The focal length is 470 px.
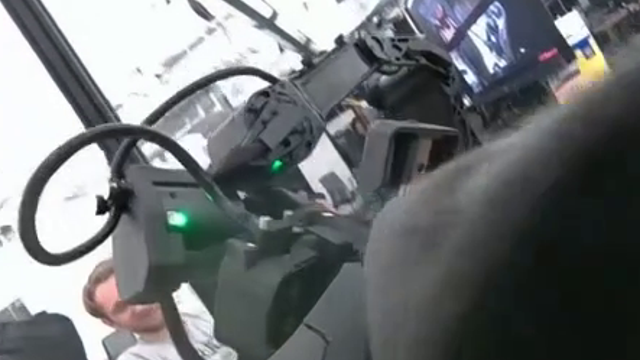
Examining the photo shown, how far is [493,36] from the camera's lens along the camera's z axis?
97.9 cm

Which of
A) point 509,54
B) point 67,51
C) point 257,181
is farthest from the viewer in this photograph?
point 509,54

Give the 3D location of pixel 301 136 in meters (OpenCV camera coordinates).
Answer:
(-0.013, -0.029, 0.323)

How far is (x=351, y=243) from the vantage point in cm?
24.7

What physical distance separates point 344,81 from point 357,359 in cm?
36.2

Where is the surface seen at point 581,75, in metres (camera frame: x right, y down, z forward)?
(0.515, -0.204, 0.925)

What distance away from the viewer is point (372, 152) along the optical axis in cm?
22.4

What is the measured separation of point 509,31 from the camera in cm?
91.0

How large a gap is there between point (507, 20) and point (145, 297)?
0.86 meters

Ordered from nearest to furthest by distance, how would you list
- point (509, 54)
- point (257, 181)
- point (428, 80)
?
point (257, 181) < point (428, 80) < point (509, 54)

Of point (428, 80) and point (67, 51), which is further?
point (67, 51)

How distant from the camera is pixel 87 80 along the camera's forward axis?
61.3 cm

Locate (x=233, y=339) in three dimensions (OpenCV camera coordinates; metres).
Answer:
(-0.041, 0.075, 0.217)

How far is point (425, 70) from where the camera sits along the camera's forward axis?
49.9 centimetres

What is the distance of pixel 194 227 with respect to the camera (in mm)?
254

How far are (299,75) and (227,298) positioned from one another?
0.21m

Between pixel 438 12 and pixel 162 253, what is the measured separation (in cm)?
107.4

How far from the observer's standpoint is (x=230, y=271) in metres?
0.22

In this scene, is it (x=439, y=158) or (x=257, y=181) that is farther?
(x=257, y=181)

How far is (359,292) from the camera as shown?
0.09 metres

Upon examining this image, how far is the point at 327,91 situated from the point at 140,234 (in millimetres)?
204

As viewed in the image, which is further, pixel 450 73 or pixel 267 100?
pixel 450 73

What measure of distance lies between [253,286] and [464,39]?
41.45 inches
